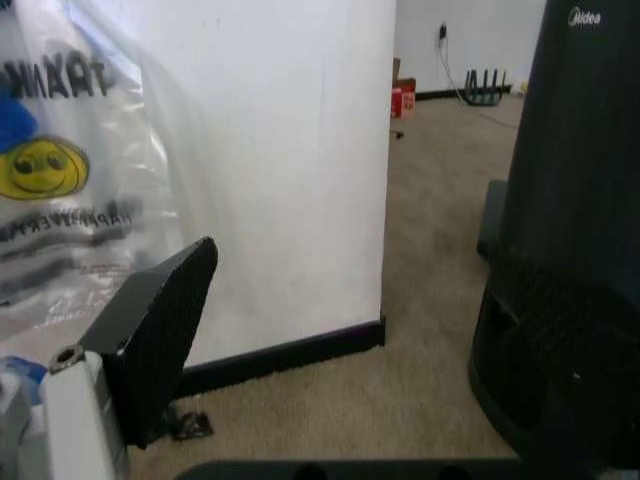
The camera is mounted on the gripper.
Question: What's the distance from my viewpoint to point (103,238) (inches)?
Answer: 18.2 in

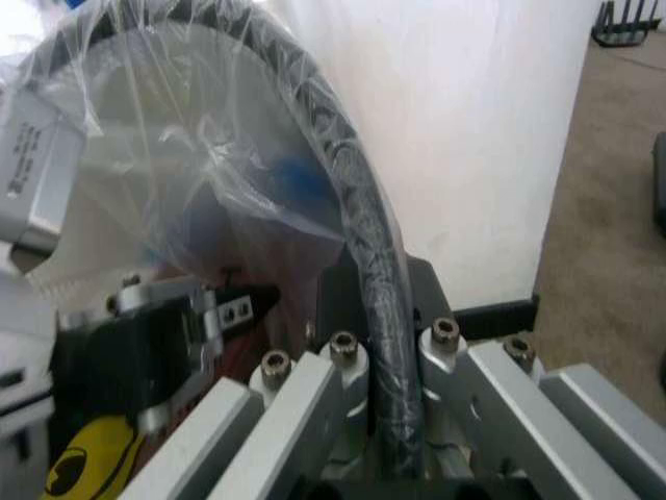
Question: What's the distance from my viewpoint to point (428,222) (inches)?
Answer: 19.0 in

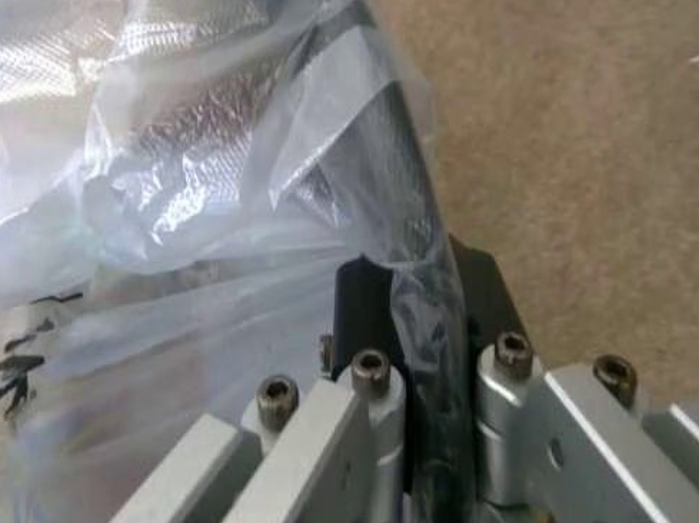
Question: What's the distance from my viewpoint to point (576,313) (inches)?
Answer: 13.0 in

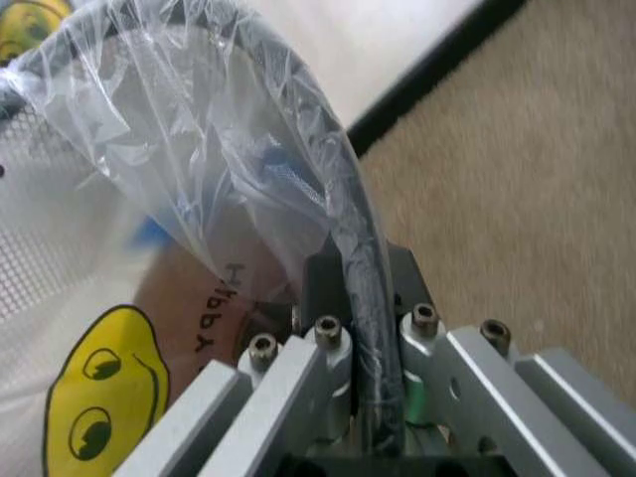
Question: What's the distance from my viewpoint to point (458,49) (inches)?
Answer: 18.3 in

